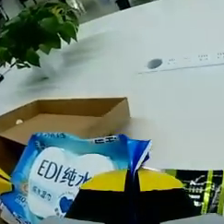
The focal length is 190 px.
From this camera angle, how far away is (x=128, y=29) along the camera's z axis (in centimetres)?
72.5

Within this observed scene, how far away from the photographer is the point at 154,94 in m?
0.402

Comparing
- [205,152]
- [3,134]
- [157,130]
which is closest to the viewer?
[205,152]

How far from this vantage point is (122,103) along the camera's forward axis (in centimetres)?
34.2

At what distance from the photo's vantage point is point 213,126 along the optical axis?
0.282 meters

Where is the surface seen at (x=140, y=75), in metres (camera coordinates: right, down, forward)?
(0.071, -0.089, 0.472)

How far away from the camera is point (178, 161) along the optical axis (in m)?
0.276

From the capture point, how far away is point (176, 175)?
0.260m

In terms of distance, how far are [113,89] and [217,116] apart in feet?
0.878

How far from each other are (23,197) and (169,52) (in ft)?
1.529

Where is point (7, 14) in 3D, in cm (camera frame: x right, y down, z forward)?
(-357.5, -303.1, 513.8)

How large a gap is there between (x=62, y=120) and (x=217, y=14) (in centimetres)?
56.6

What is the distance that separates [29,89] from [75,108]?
446mm

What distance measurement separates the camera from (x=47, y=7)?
60.9 centimetres

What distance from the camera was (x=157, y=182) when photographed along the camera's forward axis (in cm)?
9.3

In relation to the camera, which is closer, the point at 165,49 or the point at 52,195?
the point at 52,195

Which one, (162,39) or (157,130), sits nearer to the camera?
(157,130)

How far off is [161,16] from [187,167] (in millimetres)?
626

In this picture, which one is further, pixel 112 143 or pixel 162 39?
pixel 162 39

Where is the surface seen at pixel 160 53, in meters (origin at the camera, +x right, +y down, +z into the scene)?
(0.131, -0.156, 0.497)

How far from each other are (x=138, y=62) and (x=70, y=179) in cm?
42.2

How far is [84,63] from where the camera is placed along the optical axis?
2.263 feet

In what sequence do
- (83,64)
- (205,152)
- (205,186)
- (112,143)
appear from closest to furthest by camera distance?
(112,143) < (205,186) < (205,152) < (83,64)
